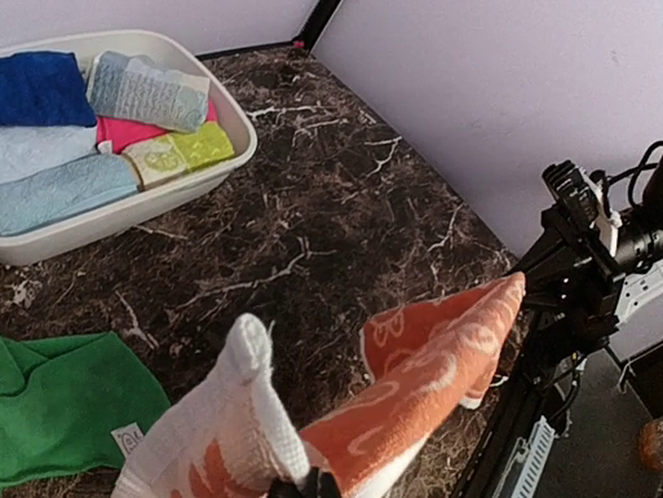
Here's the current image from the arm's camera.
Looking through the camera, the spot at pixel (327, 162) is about 67.7 cm away.
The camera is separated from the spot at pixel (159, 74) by 41.7 cm.
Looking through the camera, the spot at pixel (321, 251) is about 56.4 cm away.
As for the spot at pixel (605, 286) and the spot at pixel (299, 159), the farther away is the spot at pixel (299, 159).
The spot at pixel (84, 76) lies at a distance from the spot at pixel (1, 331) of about 27.3 cm.
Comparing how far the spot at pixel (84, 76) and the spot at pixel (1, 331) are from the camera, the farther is the spot at pixel (84, 76).
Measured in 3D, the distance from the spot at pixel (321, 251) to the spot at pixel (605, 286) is 34.8 cm.
